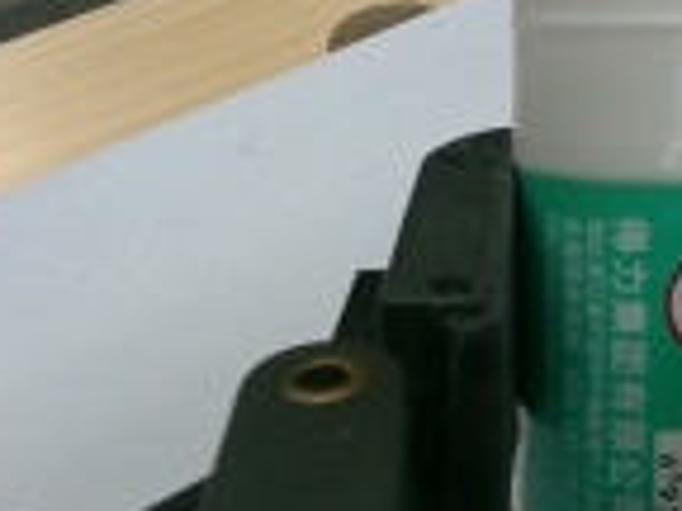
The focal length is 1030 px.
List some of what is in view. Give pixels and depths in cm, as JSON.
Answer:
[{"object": "green-and-white glue stick", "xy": [646, 286], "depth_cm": 8.0}]

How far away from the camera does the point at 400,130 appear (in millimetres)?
310

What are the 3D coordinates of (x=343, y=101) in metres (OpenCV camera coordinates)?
(0.001, -0.048, 0.321)

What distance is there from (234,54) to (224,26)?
18 mm

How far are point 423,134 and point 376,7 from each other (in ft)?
0.312

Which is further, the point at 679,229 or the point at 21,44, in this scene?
the point at 21,44

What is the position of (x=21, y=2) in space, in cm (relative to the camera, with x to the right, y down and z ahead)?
(-44.6, -36.5, 155.7)

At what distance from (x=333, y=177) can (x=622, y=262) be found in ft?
0.728

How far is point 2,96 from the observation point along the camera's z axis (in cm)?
36.7

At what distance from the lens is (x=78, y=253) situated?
290 millimetres

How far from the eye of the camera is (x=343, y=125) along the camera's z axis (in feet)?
1.029

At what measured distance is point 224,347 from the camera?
0.868 feet

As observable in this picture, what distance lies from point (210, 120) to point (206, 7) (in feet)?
0.295

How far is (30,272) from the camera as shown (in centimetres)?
28.7

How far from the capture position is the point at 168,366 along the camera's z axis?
26.2 cm

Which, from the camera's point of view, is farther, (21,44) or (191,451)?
(21,44)

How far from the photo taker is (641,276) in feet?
0.262
